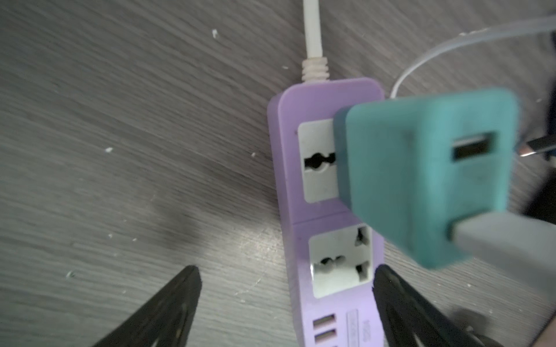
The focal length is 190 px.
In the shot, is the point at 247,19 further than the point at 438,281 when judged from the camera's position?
No

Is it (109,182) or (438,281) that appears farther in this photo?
(438,281)

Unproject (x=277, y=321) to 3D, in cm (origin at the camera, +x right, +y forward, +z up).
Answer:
(-0.4, 13.1, -9.7)

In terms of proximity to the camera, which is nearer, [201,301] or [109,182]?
[109,182]

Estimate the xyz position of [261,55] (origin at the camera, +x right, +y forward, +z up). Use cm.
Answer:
(-1.1, 9.7, 5.2)

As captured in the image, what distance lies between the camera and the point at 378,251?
0.10m

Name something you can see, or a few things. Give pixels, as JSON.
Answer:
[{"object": "teal square charging adapter", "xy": [406, 180]}, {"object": "lilac plastic power strip", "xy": [283, 193]}, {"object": "grey USB plug", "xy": [495, 240]}]

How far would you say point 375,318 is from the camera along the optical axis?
0.352 feet

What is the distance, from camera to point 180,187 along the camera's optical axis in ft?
0.33

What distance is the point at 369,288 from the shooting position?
102 millimetres

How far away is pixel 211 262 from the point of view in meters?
0.11

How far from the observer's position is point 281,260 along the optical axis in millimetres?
122

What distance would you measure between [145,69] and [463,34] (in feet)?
0.60

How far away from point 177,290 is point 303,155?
2.92 inches

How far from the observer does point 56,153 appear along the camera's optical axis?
8.6cm

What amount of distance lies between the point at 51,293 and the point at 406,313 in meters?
0.16

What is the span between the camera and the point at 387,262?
14.4cm
